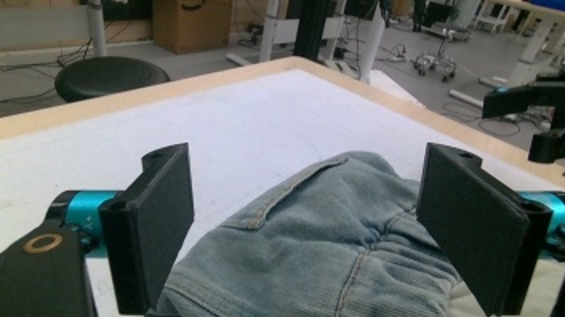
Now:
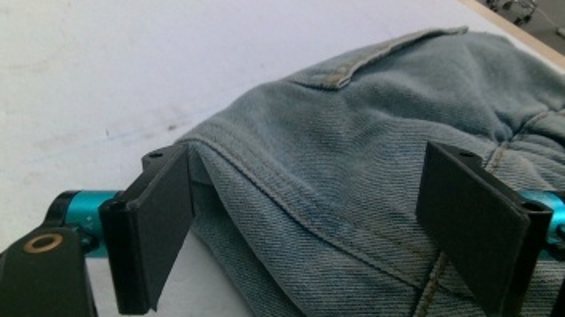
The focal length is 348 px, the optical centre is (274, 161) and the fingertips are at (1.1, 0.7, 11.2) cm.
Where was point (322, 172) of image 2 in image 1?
[256, 288]
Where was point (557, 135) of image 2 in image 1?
[404, 233]
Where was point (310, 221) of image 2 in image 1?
out of view
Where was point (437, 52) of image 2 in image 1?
[323, 186]
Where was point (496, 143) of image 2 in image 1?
[366, 246]
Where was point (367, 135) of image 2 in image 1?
[280, 256]
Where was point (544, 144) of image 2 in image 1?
[397, 241]
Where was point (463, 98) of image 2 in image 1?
[339, 220]
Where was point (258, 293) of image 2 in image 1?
out of view
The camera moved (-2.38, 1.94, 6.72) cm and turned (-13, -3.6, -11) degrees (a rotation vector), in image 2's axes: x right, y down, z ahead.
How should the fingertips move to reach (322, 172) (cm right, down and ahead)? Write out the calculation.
In image 1: (256, 288)
Lens distortion: small
With the camera's turn undone = (256, 288) rotated by (13, 3.6, 11) degrees = (263, 201)
Parallax in x = 263 - 322 = -59 px
Pixels from centre = 263 - 274 = -11 px
Depth = (focal length × move right - pixels from centre × move ahead) / parallax = (348 × (-2.38) - (-11) × 6.72) / (-59) = (-828.24 - (-73.92)) / (-59) = -754.32 / (-59) = 12.8 cm
Right of the camera = (x - centre x) × depth / focal length = (322 - 274) × 12.8 / 348 = 1.8 cm
Down from the camera = (y - centre y) × depth / focal length = (172 - 161) × 12.8 / 348 = 0.4 cm
Offset = (right, down, depth) - fingertips = (1.8, 0.4, 12.8) - (1.1, 0.7, 11.2) = (0.7, -0.3, 1.6) cm
If I closed now, would that point be between the fingertips? no
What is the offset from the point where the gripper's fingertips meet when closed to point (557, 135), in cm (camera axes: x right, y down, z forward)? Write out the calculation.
In image 1: (404, 233)
Lens distortion: small
With the camera's turn undone = (404, 233) rotated by (13, 3.6, 11) degrees = (417, 180)
Parallax in x = 417 - 557 = -140 px
Pixels from centre = 417 - 274 = 143 px
Depth = (focal length × move right - pixels from centre × move ahead) / parallax = (348 × (-2.38) - 143 × 6.72) / (-140) = (-828.24 - 960.96) / (-140) = -1789.2 / (-140) = 12.8 cm
Right of the camera ≈ 10.6 cm
Down from the camera ≈ -1.0 cm
Offset = (right, down, depth) - fingertips = (10.6, -1.0, 12.8) - (1.1, 0.7, 11.2) = (9.5, -1.7, 1.6) cm
If I closed now, would that point be between the fingertips? no
